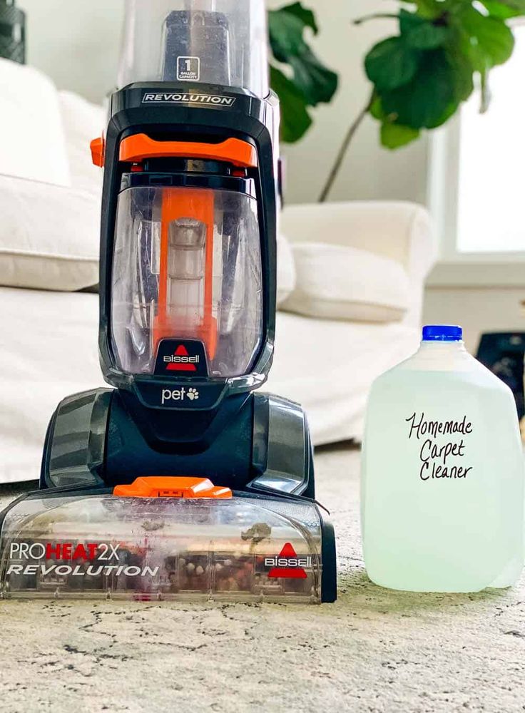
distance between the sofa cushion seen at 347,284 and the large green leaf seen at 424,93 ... 3.0 ft
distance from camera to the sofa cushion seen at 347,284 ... 11.2 ft
